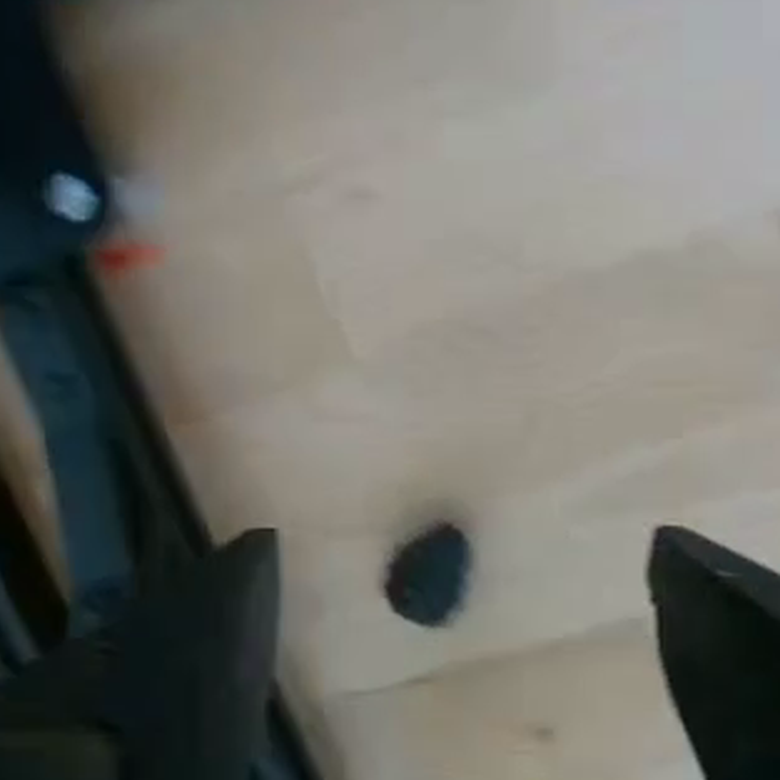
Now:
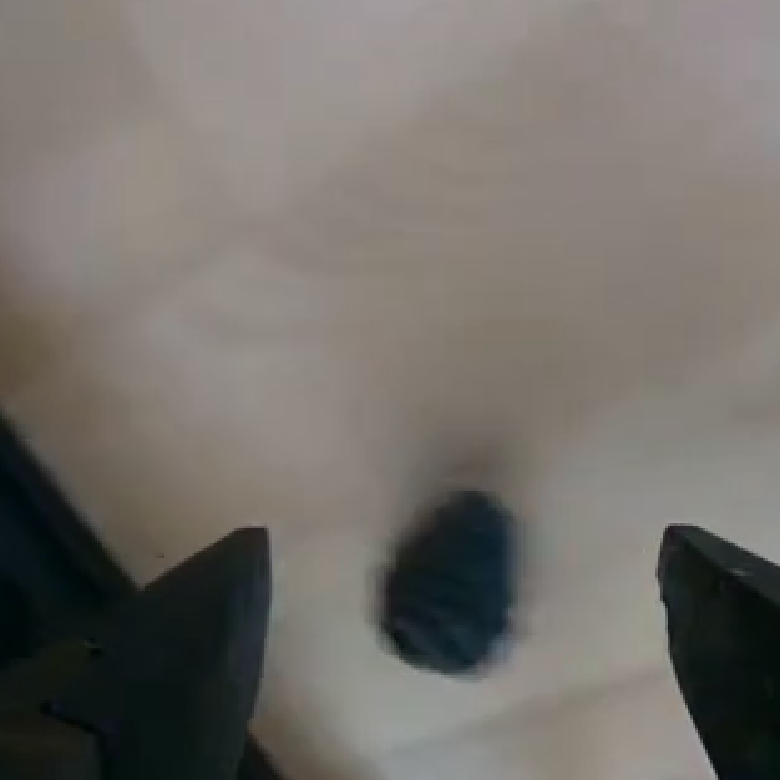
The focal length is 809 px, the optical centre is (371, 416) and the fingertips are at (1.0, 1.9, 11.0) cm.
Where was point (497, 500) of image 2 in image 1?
[456, 527]
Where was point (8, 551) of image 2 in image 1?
[163, 521]
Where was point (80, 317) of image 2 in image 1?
[232, 390]
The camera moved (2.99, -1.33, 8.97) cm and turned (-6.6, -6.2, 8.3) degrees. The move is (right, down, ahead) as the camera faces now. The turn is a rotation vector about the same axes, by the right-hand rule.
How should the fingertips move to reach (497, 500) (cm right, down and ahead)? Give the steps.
Same point in image 1: (456, 527)
Lens distortion: small
With the camera's turn undone = (456, 527) rotated by (6.6, 6.2, -8.3) degrees = (553, 415)
Parallax in y = 415 - 500 = -85 px
Pixels from centre = 415 - 416 = -1 px
Depth = (focal length · move down - pixels from centre · move ahead) / parallax = (809 · (-1.33) - (-1) · 8.97) / (-85) = (-1075.97 - (-8.97)) / (-85) = -1067 / (-85) = 12.6 cm
Right of the camera = (x - centre x) · depth / focal length = (497 - 371) · 12.6 / 809 = 2.0 cm
Down from the camera = (y - centre y) · depth / focal length = (500 - 416) · 12.6 / 809 = 1.3 cm
Offset = (right, down, depth) - fingertips = (2.0, 1.3, 12.6) - (1.0, 1.9, 11.0) = (1.0, -0.6, 1.6) cm
If I closed now, would that point be between the fingertips? no
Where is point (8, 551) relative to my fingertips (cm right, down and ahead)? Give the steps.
Same point in image 1: (163, 521)
Lens distortion: small
With the camera's turn undone = (163, 521) rotated by (6.6, 6.2, -8.3) degrees = (266, 448)
Parallax in x = 266 - 8 = 258 px
Pixels from centre = 266 - 371 = -105 px
Depth = (focal length · move right - pixels from centre · move ahead) / parallax = (809 · 2.99 - (-105) · 8.97) / 258 = (2418.91 - (-941.85)) / 258 = 3360.76 / 258 = 13.0 cm
Right of the camera = (x - centre x) · depth / focal length = (8 - 371) · 13.0 / 809 = -5.8 cm
Down from the camera = (y - centre y) · depth / focal length = (551 - 416) · 13.0 / 809 = 2.2 cm
Offset = (right, down, depth) - fingertips = (-5.8, 2.2, 13.0) - (1.0, 1.9, 11.0) = (-6.8, 0.3, 2.0) cm
If I closed now, would that point be between the fingertips? no
